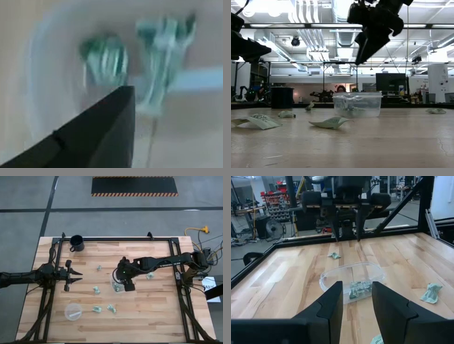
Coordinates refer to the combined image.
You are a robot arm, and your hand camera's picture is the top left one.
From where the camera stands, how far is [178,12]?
0.232m

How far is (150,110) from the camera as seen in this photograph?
0.761 feet

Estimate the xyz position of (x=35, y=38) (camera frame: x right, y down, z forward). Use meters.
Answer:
(-0.044, -0.027, 0.234)

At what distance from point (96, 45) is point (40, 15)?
0.040m

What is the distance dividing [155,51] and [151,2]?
3.1cm

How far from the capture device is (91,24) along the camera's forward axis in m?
0.232

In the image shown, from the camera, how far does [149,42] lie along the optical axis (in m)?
0.229

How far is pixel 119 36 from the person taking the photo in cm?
23.0

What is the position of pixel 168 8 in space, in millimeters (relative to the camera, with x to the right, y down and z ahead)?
(36, -47, 232)

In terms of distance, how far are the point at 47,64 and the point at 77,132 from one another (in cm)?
15.9

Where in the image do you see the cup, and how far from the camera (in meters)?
(210, 131), 0.229 meters

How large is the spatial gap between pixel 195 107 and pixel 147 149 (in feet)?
0.127

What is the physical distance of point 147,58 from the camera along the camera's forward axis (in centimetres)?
22.9

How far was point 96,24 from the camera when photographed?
23.2 centimetres

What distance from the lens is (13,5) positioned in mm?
234
